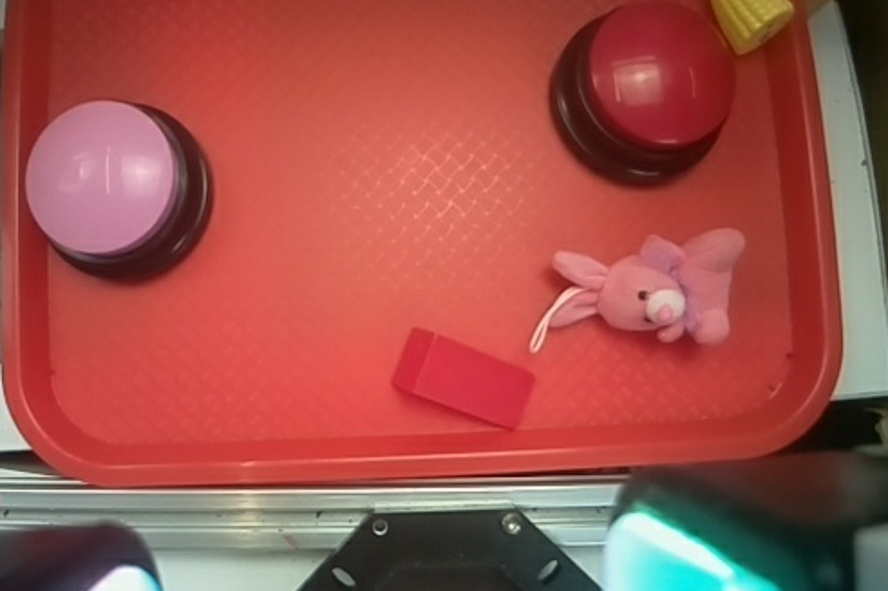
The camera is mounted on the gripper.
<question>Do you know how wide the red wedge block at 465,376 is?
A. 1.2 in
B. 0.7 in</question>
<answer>A</answer>
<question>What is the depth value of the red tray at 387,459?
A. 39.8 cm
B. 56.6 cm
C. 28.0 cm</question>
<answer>C</answer>
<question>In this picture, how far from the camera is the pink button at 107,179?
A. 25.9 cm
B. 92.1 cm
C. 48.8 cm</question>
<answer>A</answer>
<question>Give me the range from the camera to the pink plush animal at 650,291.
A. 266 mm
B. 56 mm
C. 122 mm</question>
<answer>A</answer>
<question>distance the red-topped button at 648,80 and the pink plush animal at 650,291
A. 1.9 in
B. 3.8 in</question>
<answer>B</answer>
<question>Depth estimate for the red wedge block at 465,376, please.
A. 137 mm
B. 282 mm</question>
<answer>B</answer>
